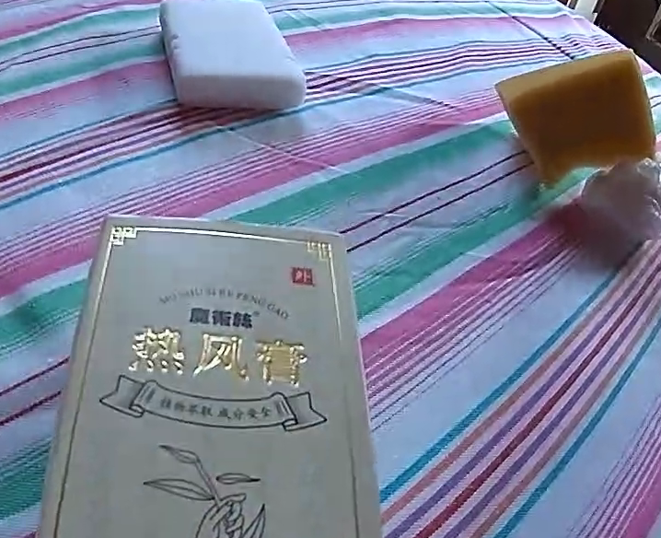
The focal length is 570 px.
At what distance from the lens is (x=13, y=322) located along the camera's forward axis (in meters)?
0.143

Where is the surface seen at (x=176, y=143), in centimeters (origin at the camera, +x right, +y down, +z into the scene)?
(-6.0, -5.2, 22.1)

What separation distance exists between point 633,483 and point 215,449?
0.153m

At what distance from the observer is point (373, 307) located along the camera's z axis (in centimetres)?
18.3

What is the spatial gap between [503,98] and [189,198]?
164 mm

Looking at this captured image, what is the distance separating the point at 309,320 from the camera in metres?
0.106

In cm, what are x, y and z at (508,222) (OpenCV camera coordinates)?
(7.9, -2.2, 24.3)

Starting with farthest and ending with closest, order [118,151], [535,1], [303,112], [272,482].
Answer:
[535,1]
[303,112]
[118,151]
[272,482]

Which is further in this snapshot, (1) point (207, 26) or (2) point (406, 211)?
(1) point (207, 26)

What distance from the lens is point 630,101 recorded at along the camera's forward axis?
23.7 cm

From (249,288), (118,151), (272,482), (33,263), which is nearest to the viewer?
(272,482)

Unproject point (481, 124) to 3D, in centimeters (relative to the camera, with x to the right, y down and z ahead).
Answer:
(8.6, -8.1, 30.3)

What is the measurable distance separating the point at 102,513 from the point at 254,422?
2.9cm

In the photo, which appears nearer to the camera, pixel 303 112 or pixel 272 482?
pixel 272 482

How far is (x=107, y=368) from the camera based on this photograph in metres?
0.089

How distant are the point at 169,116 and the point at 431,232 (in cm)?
11.9

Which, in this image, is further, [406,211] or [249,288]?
[406,211]

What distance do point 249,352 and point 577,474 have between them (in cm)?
12.2

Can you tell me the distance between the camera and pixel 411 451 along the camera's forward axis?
150 millimetres

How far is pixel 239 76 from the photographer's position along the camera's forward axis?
0.238 metres

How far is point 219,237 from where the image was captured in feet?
0.379

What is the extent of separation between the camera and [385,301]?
18.7 cm

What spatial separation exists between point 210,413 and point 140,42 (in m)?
0.252
